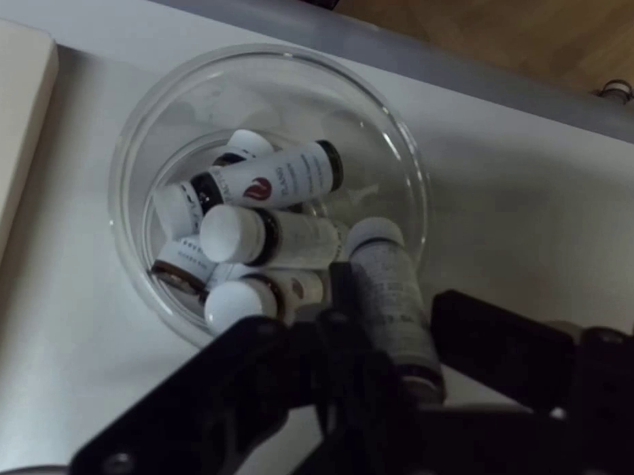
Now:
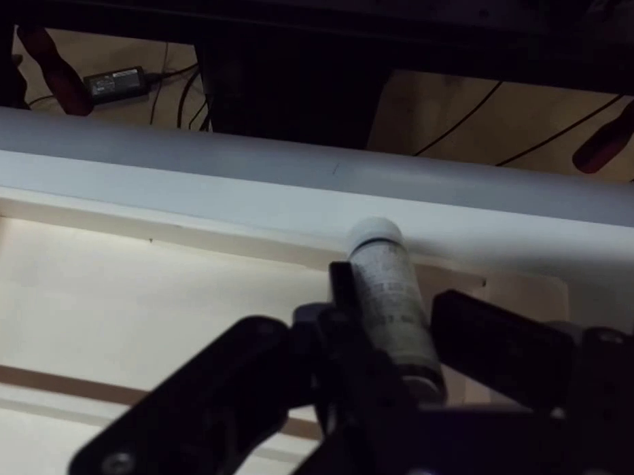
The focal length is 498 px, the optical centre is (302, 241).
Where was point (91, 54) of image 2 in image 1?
out of view
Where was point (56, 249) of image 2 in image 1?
out of view
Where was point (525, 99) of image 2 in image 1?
out of view
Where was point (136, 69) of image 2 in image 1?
out of view
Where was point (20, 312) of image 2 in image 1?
out of view
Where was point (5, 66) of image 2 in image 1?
out of view
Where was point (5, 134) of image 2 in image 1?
out of view
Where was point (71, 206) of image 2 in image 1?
out of view
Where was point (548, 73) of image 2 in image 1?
out of view
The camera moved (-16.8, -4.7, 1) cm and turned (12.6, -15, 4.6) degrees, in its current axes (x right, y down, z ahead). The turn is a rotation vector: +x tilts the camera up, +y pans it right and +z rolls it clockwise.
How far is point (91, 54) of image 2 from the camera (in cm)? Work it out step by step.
Same point in image 1: out of view, so can't triangulate
Depth: about 118.0 cm
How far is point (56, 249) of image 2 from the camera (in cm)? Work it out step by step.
Same point in image 1: out of view, so can't triangulate
Depth: about 24.7 cm
